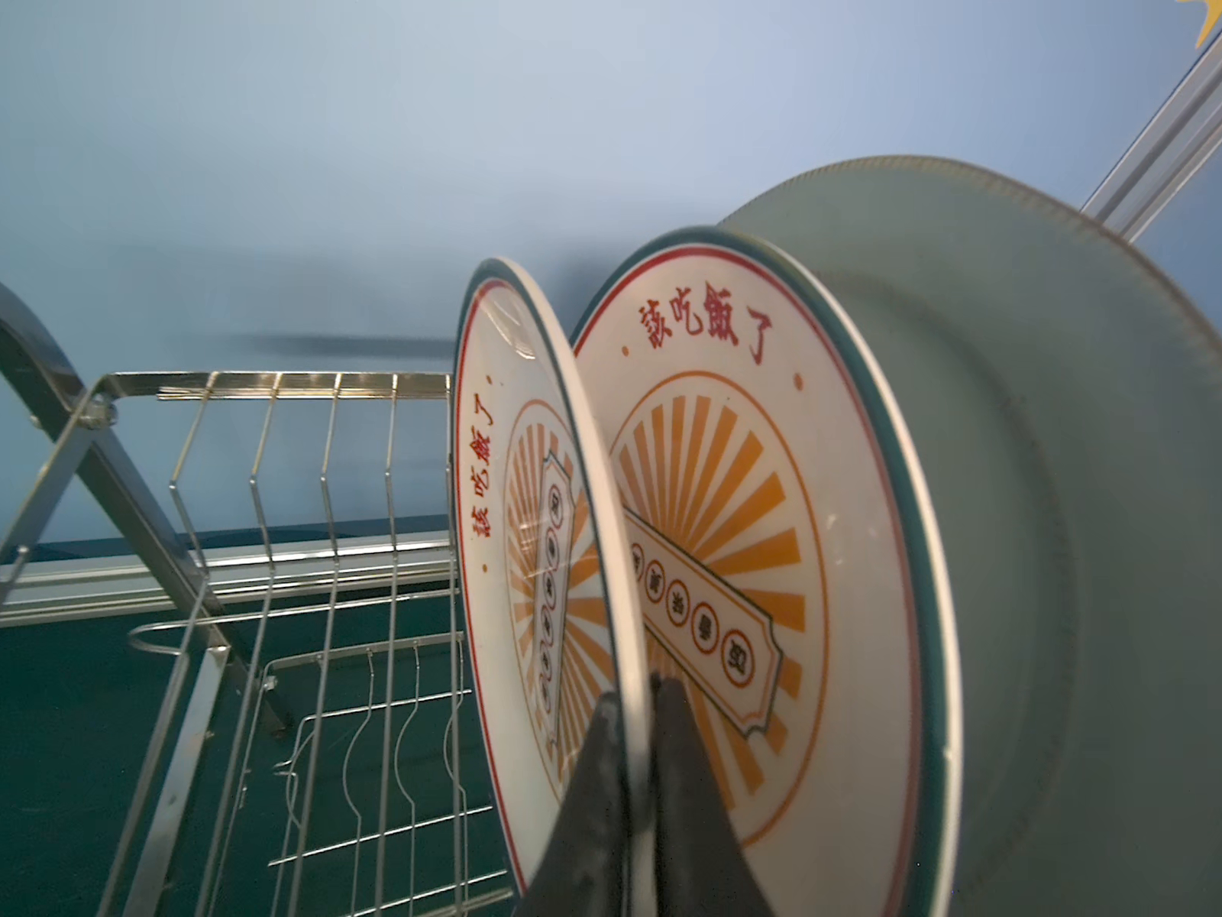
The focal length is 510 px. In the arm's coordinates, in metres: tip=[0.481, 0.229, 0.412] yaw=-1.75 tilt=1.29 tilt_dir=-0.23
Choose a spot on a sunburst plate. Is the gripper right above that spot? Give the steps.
Sunburst plate: pixel (522, 516)
Going straight down, the gripper lands at: (619, 713)
Offset right in the picture ≈ -0.025 m
Offset up in the picture ≈ 0.075 m
Picture right, in the arm's axes = (cos(yaw), sin(yaw)) = (cos(-1.75), sin(-1.75)) = (-0.178, -0.984)
Picture up, in the arm's axes = (-sin(yaw), cos(yaw)) = (0.984, -0.178)
Move = offset right · picture right + offset up · picture up = -0.025 · (-0.178, -0.984) + 0.075 · (0.984, -0.178) = (0.078, 0.011) m
Goal = tip + move = (0.481, 0.229) + (0.078, 0.011) = (0.559, 0.240) m
Length of the move = √(0.078² + 0.011²) = 0.079 m
Lined up (within 0.02 m)? 0.079 ≥ 0.02, so no
